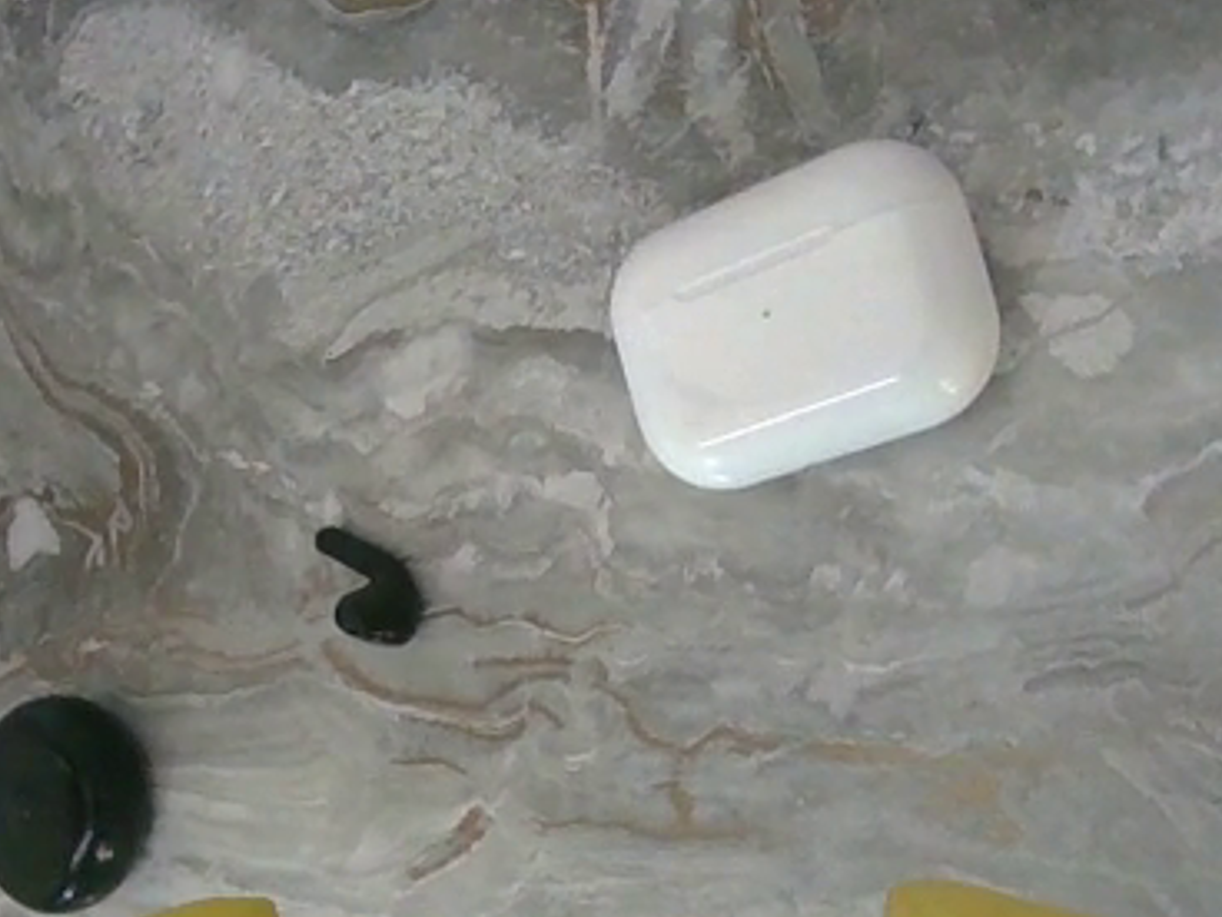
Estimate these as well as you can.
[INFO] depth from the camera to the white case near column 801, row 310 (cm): 19.3
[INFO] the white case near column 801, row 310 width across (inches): 2.3
